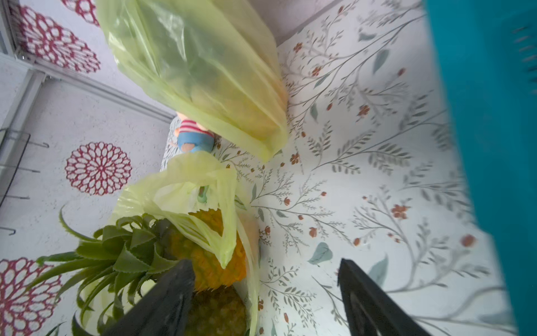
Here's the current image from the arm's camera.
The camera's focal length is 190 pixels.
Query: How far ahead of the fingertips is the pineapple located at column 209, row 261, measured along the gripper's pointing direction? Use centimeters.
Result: Approx. 8.6 centimeters.
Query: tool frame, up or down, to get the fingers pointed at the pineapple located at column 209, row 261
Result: Down.
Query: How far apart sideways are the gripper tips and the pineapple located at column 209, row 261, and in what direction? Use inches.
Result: 2.7 inches to the left.
